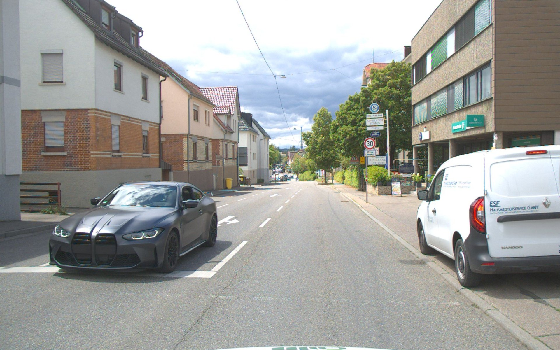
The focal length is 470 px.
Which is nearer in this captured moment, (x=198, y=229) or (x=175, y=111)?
(x=198, y=229)

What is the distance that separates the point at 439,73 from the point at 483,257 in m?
25.1

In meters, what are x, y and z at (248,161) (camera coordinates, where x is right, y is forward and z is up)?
(-5.48, 72.48, 1.54)

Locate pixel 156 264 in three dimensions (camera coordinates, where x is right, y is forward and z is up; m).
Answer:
(-1.94, 7.11, -1.33)

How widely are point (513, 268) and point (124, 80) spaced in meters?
22.5

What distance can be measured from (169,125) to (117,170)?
1333 centimetres

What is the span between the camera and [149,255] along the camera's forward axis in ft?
23.1

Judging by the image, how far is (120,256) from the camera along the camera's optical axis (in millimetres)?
6948

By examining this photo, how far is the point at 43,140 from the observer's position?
21222 mm

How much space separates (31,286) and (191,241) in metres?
2.84

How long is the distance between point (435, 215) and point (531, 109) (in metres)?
14.7

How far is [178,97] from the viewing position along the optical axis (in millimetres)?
36293

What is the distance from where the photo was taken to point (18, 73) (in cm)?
1555

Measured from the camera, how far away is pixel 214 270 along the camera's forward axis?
25.8ft

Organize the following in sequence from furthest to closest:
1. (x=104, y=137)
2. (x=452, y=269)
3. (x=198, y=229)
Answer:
(x=104, y=137) > (x=198, y=229) > (x=452, y=269)

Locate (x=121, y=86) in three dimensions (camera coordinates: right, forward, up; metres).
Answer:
(-8.41, 24.27, 4.21)

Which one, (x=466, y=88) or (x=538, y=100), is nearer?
(x=538, y=100)

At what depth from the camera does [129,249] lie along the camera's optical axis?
6944mm

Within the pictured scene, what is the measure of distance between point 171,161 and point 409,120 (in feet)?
69.2

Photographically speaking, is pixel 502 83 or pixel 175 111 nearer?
pixel 502 83

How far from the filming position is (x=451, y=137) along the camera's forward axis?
26947 millimetres

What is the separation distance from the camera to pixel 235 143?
2286 inches

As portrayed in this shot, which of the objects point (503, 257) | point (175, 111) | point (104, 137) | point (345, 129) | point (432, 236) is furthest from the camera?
point (345, 129)
